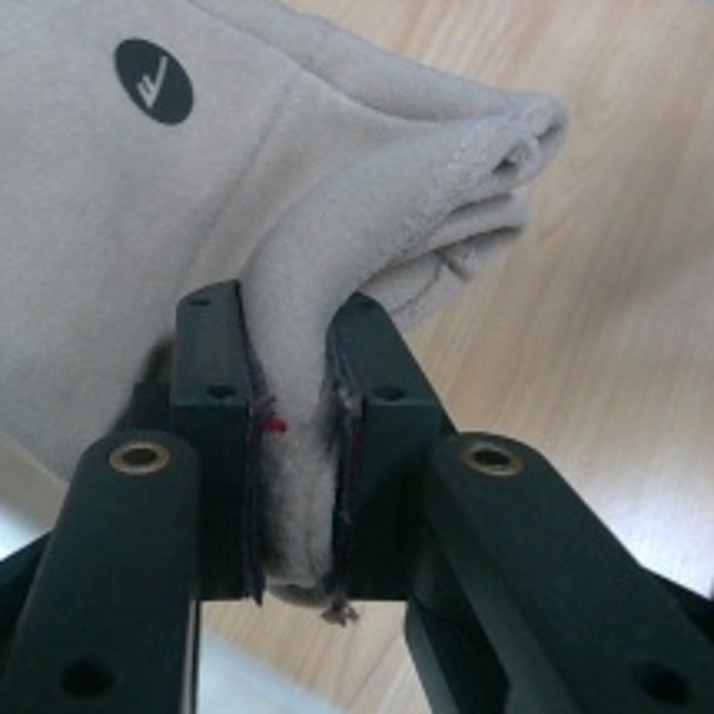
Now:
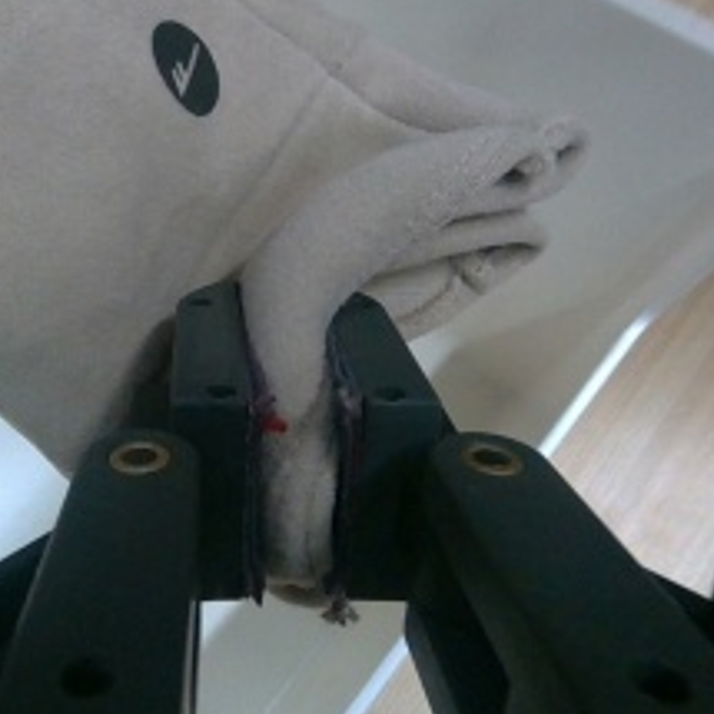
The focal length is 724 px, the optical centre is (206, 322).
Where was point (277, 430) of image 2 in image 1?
moved
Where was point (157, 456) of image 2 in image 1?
on the gripper
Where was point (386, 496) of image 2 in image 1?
on the gripper
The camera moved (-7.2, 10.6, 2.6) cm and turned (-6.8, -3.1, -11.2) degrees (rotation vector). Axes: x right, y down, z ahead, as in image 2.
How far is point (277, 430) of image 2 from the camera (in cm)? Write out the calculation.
Same point in image 1: it moved, so can't triangulate
Estimated depth ≈ 8.4 cm
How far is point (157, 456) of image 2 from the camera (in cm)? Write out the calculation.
Same point in image 1: it moves with the camera, so can't triangulate
Estimated depth ≈ 7.3 cm
